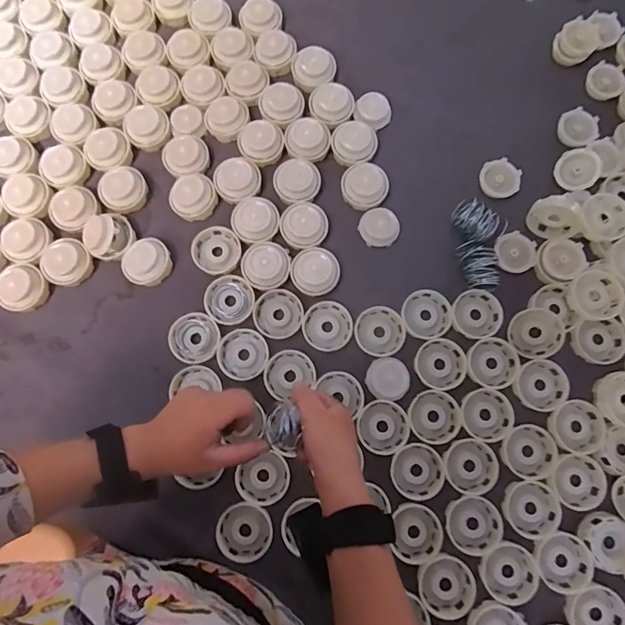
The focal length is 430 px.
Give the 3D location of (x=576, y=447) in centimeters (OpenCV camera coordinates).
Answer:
(30.6, 15.6, 49.3)

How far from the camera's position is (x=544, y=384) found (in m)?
0.506

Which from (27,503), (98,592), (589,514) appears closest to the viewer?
(98,592)

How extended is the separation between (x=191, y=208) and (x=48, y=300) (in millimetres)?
221

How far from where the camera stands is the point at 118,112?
57.0cm

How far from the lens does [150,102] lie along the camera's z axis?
569 millimetres

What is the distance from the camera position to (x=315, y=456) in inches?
14.13

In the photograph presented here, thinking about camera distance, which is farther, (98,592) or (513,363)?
(513,363)

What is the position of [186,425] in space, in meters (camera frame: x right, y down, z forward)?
(-0.111, 0.100, 0.376)

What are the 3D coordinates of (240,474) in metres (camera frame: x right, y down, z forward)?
(-0.085, 0.192, 0.504)

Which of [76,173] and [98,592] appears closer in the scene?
[98,592]

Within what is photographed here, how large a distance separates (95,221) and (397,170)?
40.0 cm

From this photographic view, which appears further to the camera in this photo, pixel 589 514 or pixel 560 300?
pixel 560 300

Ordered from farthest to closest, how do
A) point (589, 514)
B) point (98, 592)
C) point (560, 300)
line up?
point (560, 300) > point (589, 514) > point (98, 592)

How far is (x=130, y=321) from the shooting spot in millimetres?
532

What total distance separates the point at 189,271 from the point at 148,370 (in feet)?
0.437

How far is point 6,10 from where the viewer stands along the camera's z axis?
586 millimetres

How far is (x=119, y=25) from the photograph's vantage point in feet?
1.938

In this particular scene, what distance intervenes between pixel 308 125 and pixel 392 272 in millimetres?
219

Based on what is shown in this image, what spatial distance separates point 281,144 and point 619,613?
659mm

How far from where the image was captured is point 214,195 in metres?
0.549

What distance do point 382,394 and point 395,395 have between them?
15 mm

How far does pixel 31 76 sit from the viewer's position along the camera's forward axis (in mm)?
571
